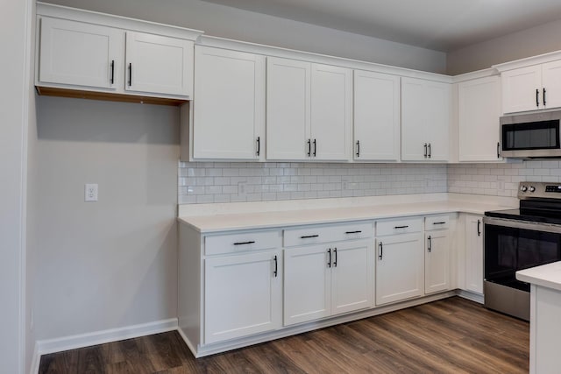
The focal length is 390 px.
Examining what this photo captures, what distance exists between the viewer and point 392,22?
358 centimetres

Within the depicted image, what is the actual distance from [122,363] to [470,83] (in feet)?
12.8

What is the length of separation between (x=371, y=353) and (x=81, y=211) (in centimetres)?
224

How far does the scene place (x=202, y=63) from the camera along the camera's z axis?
2.79 metres

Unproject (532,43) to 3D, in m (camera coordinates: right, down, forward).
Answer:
(2.39, -1.36, 3.74)

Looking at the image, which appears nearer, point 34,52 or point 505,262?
point 34,52

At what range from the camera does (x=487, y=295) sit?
3508 mm

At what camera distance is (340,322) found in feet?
10.5

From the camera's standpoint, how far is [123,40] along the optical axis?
8.28 ft

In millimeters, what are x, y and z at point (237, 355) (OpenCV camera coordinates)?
(-289, 1145, 2684)

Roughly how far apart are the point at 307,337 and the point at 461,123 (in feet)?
8.67

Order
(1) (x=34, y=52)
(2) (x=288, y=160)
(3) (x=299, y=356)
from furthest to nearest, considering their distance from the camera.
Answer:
1. (2) (x=288, y=160)
2. (3) (x=299, y=356)
3. (1) (x=34, y=52)

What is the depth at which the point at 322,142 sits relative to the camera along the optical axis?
3.32m

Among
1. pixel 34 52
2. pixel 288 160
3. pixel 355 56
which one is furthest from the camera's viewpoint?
pixel 355 56

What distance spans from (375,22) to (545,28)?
5.20 ft

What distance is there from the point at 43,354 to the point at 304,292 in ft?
5.99

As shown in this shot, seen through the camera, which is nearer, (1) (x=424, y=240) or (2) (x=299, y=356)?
(2) (x=299, y=356)

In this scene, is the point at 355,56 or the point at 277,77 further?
the point at 355,56

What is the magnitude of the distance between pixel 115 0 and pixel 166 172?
1.29 m

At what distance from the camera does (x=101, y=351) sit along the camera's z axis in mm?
2717

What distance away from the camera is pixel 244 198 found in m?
3.30

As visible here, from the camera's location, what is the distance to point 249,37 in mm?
3330

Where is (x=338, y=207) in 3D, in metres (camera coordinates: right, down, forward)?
(0.55, 0.19, 3.75)
